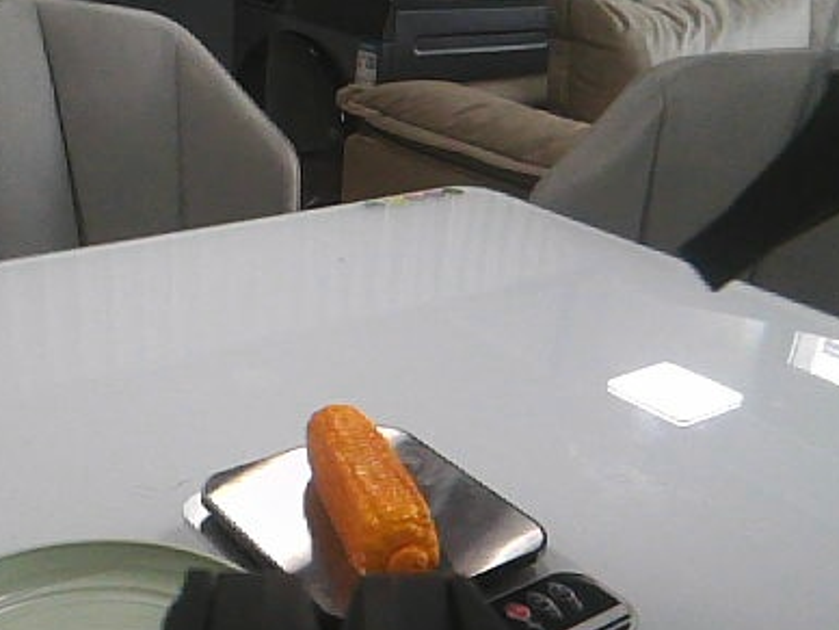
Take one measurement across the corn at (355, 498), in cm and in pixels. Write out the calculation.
Actual span: about 4.4 cm
Opposite edges: (326, 514), (407, 473)
Span in the image = sqrt((407 - 326)^2 + (514 - 473)^2) = 91 px
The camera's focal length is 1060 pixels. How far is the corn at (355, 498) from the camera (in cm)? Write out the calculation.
Distance from the camera = focal length * actual span / span in the image = 1060 * 4.4 / 91 = 51.3 cm
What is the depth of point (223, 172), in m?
1.331
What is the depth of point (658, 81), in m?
1.201
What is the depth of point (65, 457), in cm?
65.8
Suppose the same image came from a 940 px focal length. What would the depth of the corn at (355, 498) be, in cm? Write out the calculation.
Distance from the camera = focal length * actual span / span in the image = 940 * 4.4 / 91 = 45.5 cm
